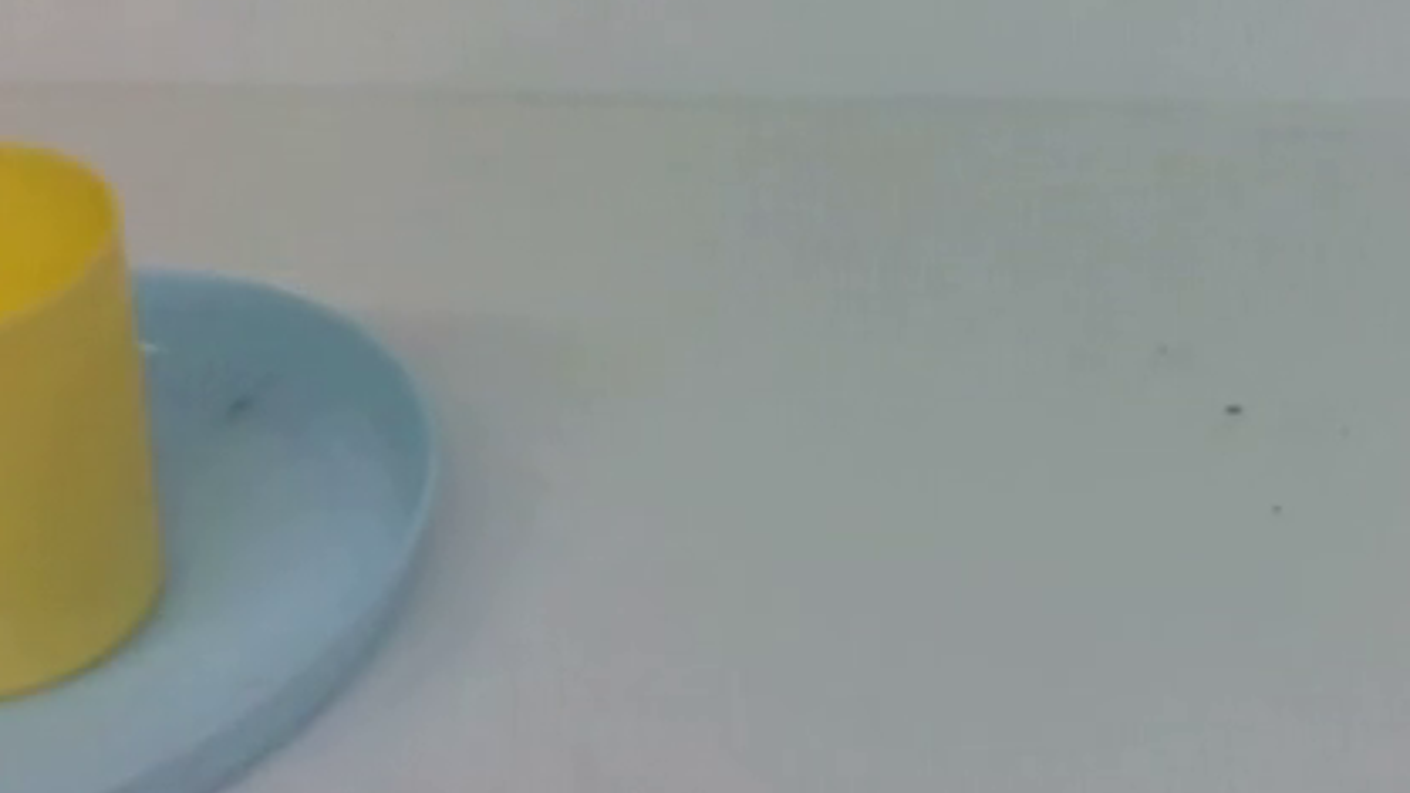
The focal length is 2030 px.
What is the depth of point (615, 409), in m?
0.460
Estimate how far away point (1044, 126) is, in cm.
56.1
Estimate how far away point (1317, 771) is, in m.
0.369
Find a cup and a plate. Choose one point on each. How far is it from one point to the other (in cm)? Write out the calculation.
Cup: at (21, 416), depth ≈ 35.3 cm
Plate: at (285, 544), depth ≈ 42.3 cm
Offset in the image plane ≈ 3.6 cm
Depth offset = 42.3 - 35.3 = 7.0 cm
Straight-line distance = sqrt(offset in the image plane^2 + depth offset^2) = sqrt(3.6^2 + 7.0^2) = 7.9 cm
